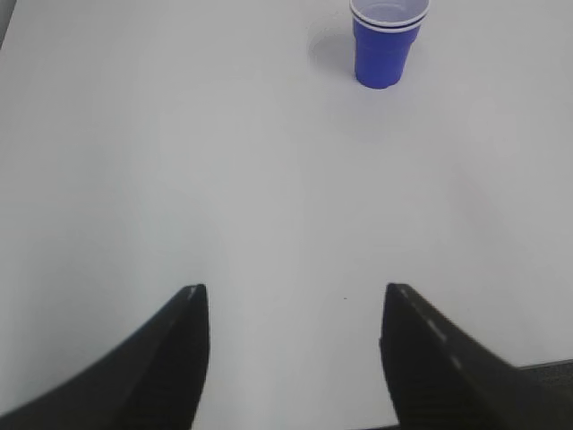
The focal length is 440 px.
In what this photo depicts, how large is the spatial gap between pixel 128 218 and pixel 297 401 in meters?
0.213

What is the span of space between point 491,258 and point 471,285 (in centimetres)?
3.1

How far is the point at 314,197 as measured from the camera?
0.399 meters

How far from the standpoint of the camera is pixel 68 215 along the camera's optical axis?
401 mm

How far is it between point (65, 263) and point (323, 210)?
225mm

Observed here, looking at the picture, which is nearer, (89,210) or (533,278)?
(533,278)

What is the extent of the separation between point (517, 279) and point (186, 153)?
12.22 inches

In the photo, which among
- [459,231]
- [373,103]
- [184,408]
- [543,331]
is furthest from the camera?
[373,103]

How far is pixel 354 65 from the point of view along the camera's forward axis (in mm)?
469

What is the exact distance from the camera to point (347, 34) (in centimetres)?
51.0

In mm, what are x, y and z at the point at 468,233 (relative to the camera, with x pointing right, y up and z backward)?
(153, -27, -373)

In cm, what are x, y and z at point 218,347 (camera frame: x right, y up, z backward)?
(-5.1, -11.1, -33.4)

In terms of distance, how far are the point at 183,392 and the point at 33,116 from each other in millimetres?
458

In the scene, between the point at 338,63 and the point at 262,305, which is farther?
the point at 338,63

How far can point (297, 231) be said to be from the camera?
382mm

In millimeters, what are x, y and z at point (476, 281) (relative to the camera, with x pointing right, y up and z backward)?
(150, -64, -351)

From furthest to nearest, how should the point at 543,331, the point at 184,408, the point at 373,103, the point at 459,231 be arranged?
the point at 373,103 > the point at 459,231 > the point at 543,331 > the point at 184,408

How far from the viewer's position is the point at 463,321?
0.335m

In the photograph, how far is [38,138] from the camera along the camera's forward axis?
449 mm

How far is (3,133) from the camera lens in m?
0.455

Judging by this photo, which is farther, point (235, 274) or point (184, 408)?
point (235, 274)

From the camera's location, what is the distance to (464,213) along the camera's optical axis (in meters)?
0.383

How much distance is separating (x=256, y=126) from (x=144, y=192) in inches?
4.98
